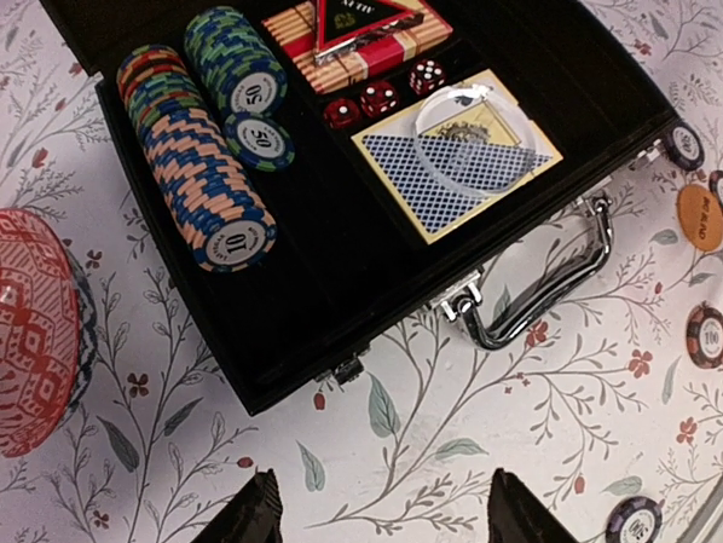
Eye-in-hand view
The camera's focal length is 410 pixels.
(1) Depth to the orange disc seen at (699,211), please. (in cm) Number only.
Solution: 22.5
(2) To grab the orange disc seen at (699,211), do I steer left or right?
Solution: right
